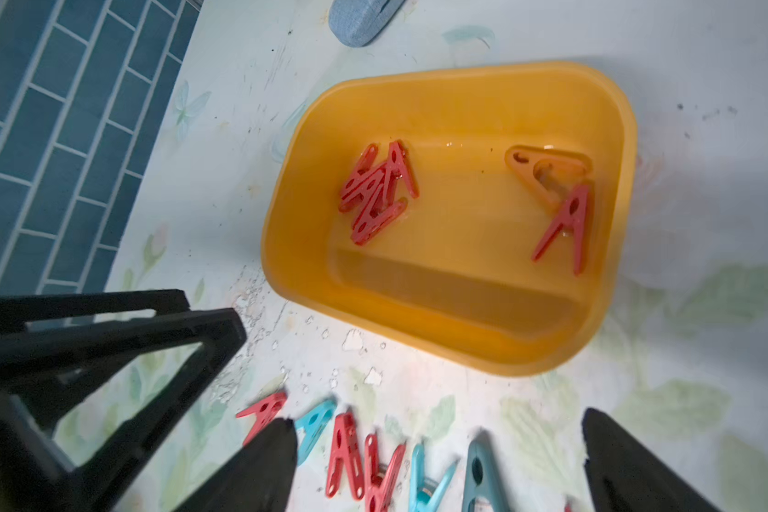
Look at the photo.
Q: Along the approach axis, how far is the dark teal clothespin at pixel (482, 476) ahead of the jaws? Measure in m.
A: 0.056 m.
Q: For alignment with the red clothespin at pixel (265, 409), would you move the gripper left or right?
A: Left.
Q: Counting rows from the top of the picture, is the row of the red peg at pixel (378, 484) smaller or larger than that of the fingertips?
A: Larger.
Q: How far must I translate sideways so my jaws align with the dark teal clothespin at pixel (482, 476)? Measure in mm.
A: Right by 33 mm.
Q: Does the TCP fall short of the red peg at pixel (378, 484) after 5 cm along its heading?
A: Yes.
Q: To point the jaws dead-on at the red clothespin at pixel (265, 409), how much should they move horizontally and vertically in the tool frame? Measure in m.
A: Left by 0.151 m and down by 0.159 m.
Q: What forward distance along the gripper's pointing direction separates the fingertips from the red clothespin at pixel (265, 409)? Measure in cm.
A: 12.8 cm.
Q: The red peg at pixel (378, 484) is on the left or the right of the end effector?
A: Left.
